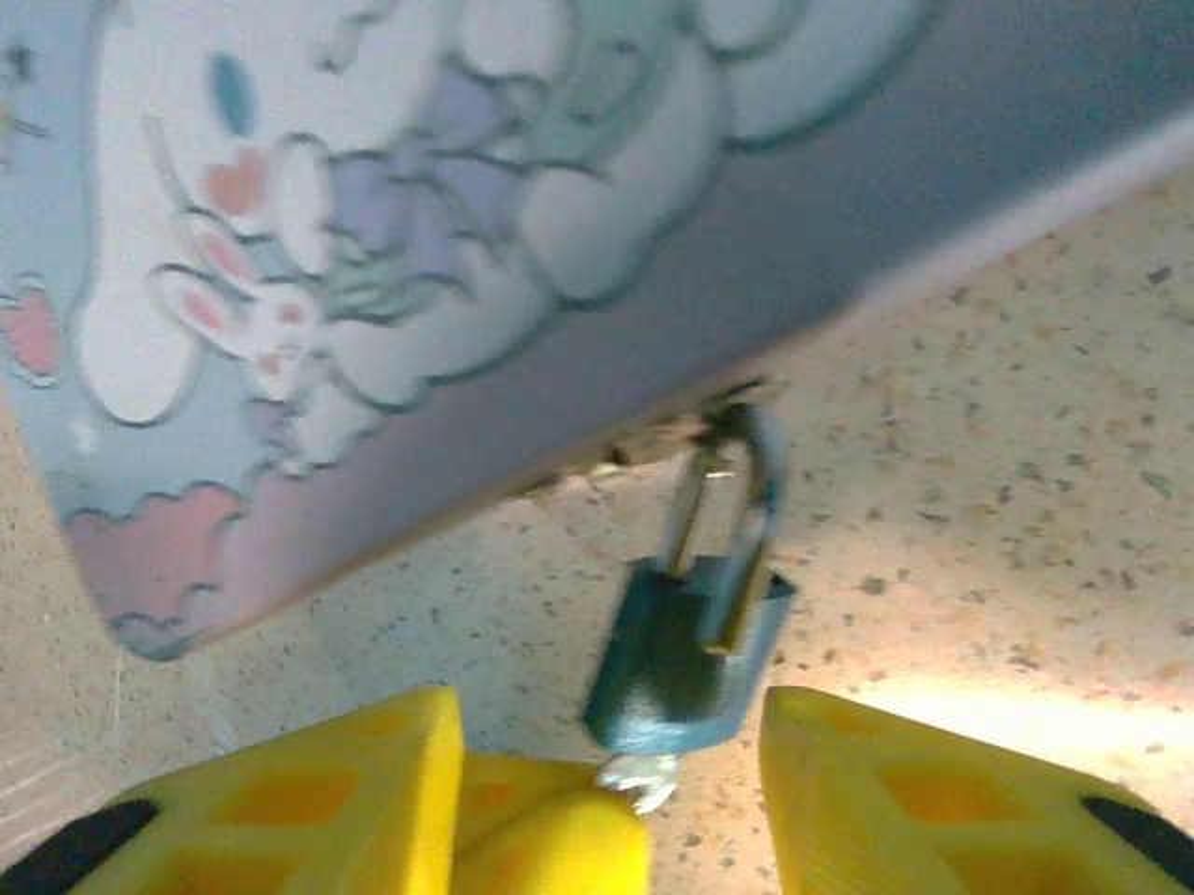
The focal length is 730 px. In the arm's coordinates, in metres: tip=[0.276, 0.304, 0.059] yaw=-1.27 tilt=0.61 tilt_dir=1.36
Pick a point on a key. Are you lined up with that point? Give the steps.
Key: pixel (644, 785)
Where the gripper would land, going straight down: (610, 726)
Error right in the picture ≈ 0.002 m
Error up in the picture ≈ -0.012 m
Picture right, in the arm's axes = (cos(yaw), sin(yaw)) = (cos(-1.27), sin(-1.27)) = (0.296, -0.955)
Picture up, in the arm's axes = (-sin(yaw), cos(yaw)) = (0.955, 0.296)
Move = error right · picture right + error up · picture up = 0.002 · (0.296, -0.955) + (-0.012) · (0.955, 0.296) = (-0.011, -0.005) m
New position = tip + move = (0.276, 0.304) + (-0.011, -0.005) = (0.265, 0.299) m
Distance to move = √((-0.011)² + (-0.005)²) = 0.012 m
Lined up (within 0.02 m)? 0.012 < 0.02, so yes
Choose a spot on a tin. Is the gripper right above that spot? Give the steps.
Tin: pixel (469, 245)
Where the gripper would land, going straight down: (610, 726)
Error right in the picture ≈ 0.005 m (as if seen from straight overhead; perspective puts the point's pixel left of the landing spot)
Error up in the picture ≈ 0.057 m
Picture right, in the arm's axes = (cos(yaw), sin(yaw)) = (cos(-1.27), sin(-1.27)) = (0.296, -0.955)
Picture up, in the arm's axes = (-sin(yaw), cos(yaw)) = (0.955, 0.296)
Move = error right · picture right + error up · picture up = 0.005 · (0.296, -0.955) + 0.057 · (0.955, 0.296) = (0.056, 0.012) m
New position = tip + move = (0.276, 0.304) + (0.056, 0.012) = (0.332, 0.316) m
Distance to move = √(0.056² + 0.012²) = 0.057 m
Lined up (within 0.02 m)? 0.057 ≥ 0.02, so no
